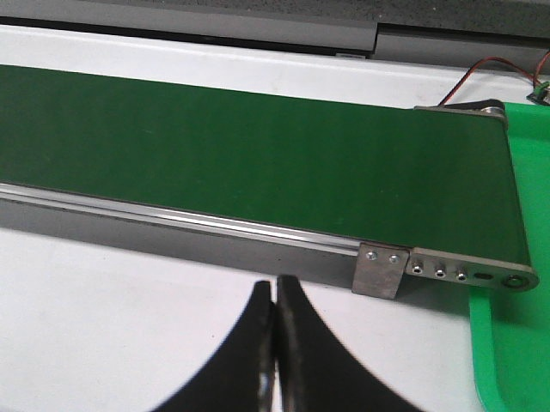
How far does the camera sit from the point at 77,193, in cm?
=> roughly 32.7cm
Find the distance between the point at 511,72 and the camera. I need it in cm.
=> roughly 47.4cm
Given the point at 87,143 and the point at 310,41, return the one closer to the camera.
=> the point at 87,143
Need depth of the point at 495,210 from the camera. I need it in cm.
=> roughly 29.5cm
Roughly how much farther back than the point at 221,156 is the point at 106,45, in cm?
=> roughly 22.1cm
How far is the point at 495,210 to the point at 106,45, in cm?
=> roughly 51.0cm
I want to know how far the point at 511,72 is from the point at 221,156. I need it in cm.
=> roughly 35.1cm
